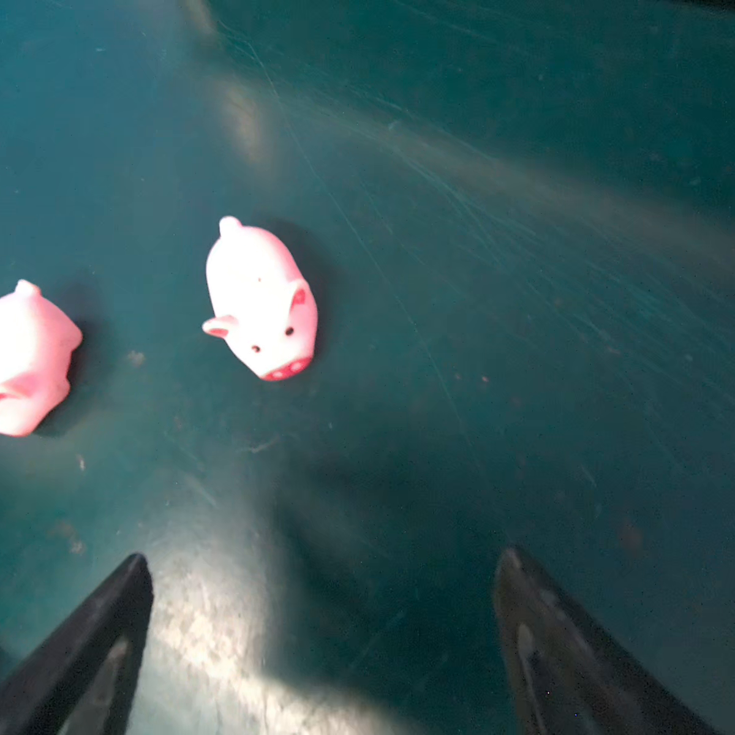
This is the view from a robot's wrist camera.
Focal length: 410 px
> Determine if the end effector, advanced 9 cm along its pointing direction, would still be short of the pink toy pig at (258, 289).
nope
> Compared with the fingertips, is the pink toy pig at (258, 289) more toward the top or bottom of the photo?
top
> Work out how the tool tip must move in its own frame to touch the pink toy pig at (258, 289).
1.5 cm left, 4.4 cm up, 5.6 cm forward
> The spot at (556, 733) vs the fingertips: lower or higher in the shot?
lower
